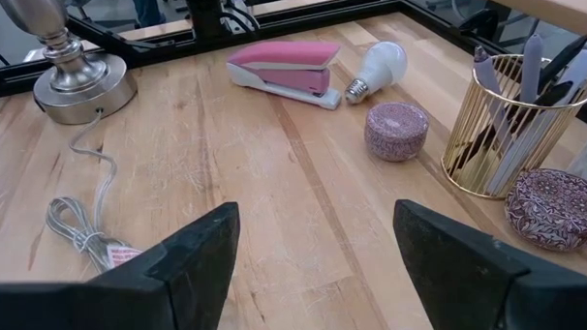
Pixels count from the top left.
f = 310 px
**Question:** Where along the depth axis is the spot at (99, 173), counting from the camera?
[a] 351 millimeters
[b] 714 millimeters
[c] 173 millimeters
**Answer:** a

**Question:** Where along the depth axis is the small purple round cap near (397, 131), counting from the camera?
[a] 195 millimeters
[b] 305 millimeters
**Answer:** b

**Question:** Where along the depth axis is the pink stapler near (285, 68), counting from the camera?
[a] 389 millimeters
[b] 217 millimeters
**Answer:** a

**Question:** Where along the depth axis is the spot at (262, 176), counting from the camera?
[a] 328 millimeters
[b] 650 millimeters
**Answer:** a

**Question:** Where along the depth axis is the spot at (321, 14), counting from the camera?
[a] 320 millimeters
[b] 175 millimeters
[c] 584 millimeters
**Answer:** c

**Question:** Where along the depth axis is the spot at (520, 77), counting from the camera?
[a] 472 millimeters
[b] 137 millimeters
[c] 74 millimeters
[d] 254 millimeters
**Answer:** d

